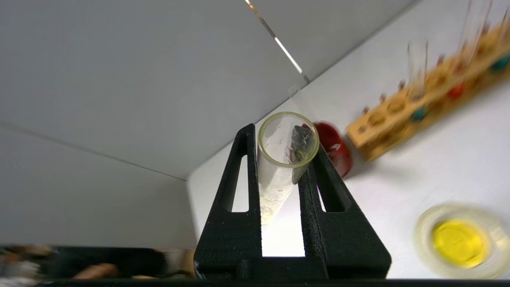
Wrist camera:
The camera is 45 centimetres above the work surface.
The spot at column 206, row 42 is 23 centimetres above the work surface.
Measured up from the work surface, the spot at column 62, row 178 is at 23 centimetres.
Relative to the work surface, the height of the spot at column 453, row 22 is 0 centimetres.
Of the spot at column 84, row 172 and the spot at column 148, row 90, the spot at column 148, row 90 is higher.
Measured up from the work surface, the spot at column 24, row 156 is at 32 centimetres.
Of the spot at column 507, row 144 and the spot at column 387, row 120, the spot at column 507, row 144 is lower.
